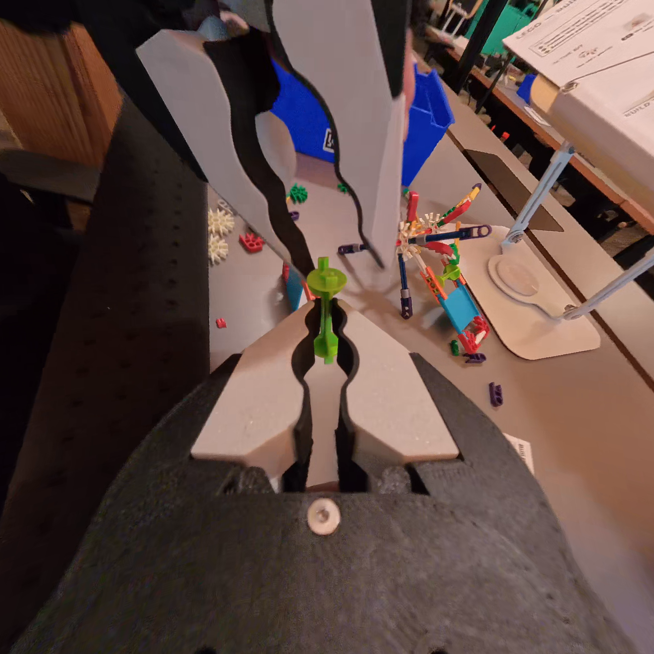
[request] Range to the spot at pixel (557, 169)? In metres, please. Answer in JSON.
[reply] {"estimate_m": 0.319}
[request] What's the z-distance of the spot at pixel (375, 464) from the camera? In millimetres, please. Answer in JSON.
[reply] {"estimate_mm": 70}
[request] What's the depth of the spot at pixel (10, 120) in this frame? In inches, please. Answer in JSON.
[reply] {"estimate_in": 21.2}
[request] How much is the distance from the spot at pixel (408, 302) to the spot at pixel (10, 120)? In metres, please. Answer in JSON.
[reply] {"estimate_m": 0.840}
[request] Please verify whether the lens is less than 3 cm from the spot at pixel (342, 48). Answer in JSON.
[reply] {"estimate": false}
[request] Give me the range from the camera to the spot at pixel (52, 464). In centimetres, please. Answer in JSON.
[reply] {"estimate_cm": 15.2}
